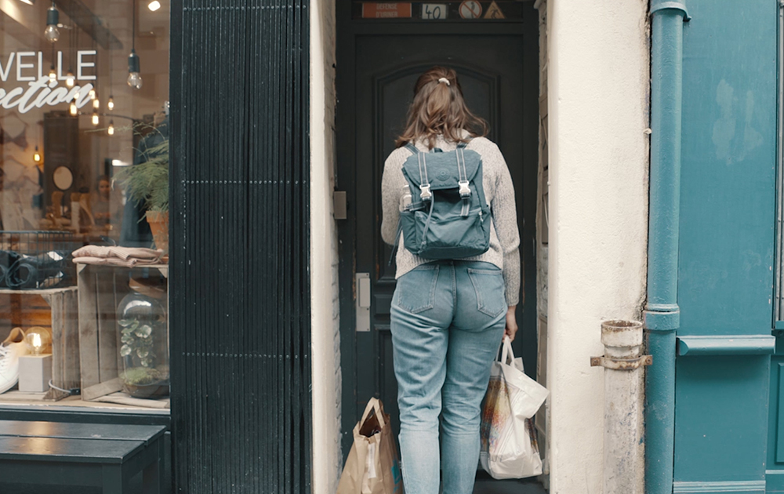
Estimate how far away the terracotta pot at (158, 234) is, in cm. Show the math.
Edges: (166, 211), (166, 254)
Actual size ≈ 20.8 cm
Size in the image = 254 − 211 = 43 px
Focal length ≈ 570 px
Depth = focal length × actual size / size in the image = 570 × 20.8 / 43 = 275.7 cm
